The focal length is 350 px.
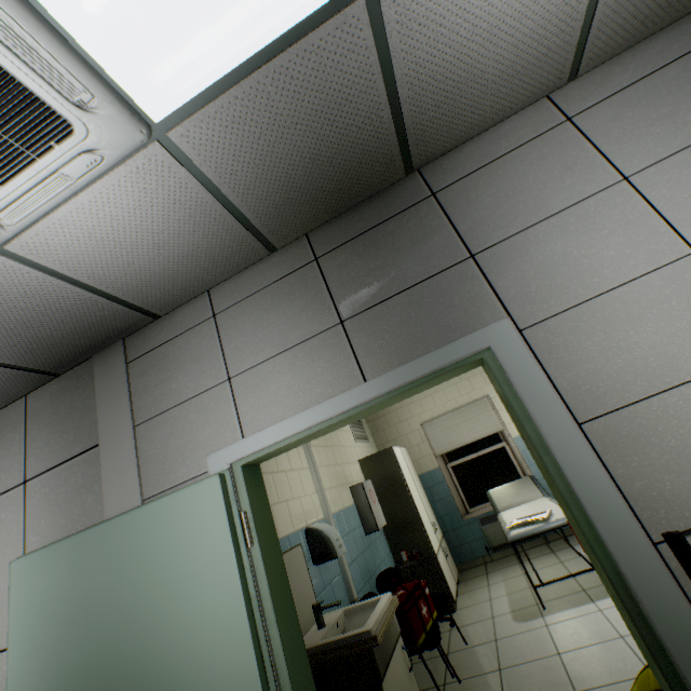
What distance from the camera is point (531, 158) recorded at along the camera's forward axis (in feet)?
6.36

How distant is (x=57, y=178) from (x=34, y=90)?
1.13 ft

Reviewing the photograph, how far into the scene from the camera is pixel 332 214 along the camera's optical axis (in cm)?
222

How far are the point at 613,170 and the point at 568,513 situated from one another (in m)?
1.70

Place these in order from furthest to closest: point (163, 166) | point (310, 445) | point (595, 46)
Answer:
point (310, 445), point (595, 46), point (163, 166)

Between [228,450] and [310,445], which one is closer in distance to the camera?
[228,450]

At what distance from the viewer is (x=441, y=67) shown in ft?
5.37

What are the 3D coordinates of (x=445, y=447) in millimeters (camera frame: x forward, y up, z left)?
(6277, -1854, -1815)

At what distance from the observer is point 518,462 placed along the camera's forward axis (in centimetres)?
595

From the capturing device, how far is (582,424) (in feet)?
4.99

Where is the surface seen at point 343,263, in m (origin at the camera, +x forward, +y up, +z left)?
(2.16, 0.51, 0.01)

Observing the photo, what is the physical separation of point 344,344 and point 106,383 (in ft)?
6.02

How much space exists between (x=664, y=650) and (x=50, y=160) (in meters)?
2.96

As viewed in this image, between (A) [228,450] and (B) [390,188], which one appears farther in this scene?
(B) [390,188]

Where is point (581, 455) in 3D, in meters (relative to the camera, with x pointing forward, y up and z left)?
(1.47, -0.47, -1.00)

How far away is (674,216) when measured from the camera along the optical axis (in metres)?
1.63

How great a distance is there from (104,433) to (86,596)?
3.12 feet

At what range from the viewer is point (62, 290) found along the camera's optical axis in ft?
6.59

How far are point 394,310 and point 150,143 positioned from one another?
1.39 meters

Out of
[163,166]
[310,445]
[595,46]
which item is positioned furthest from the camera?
[310,445]

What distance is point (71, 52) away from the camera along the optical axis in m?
1.15

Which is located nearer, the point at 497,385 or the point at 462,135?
the point at 497,385

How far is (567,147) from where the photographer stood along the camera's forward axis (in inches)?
74.4
